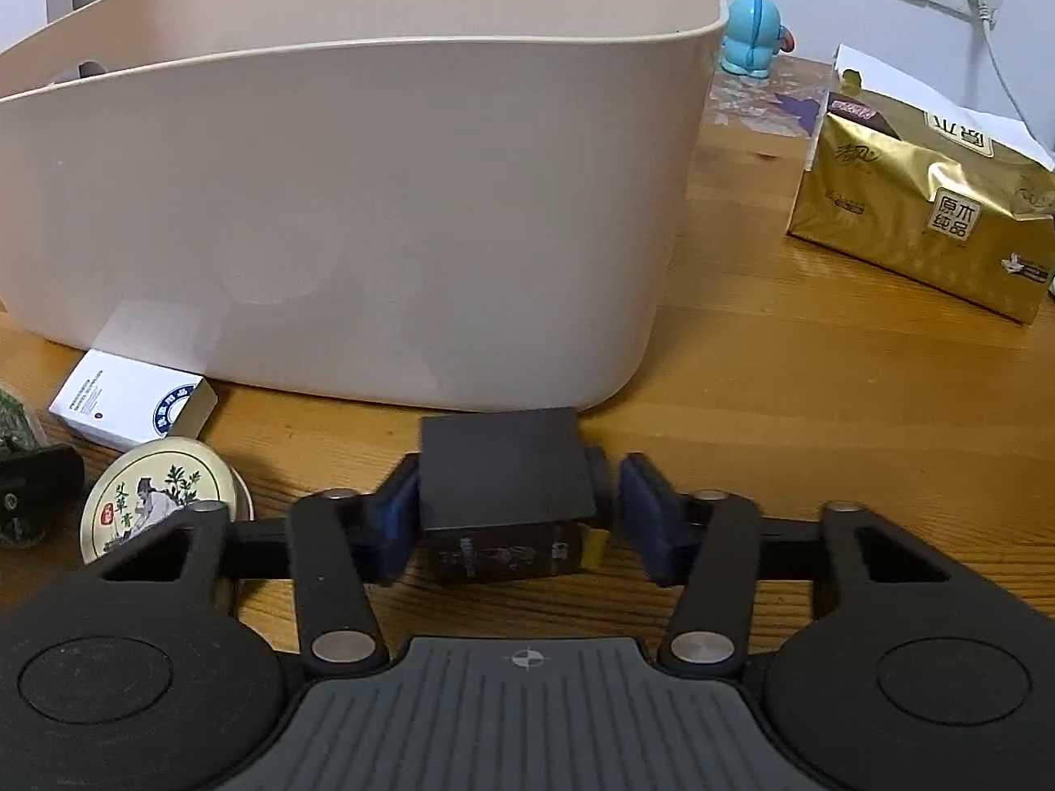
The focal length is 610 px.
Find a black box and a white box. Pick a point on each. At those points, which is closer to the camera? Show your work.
Black box: pixel (516, 501), depth ≈ 11.9 cm
White box: pixel (118, 402), depth ≈ 17.0 cm
Depths: 11.9 < 17.0
Answer: black box
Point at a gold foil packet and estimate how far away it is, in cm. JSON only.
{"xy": [905, 189], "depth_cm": 21.3}
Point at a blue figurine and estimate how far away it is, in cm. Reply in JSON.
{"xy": [756, 34], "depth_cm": 40.0}
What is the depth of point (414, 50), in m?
0.096
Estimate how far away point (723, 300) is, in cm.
23.0
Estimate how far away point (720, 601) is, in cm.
6.6
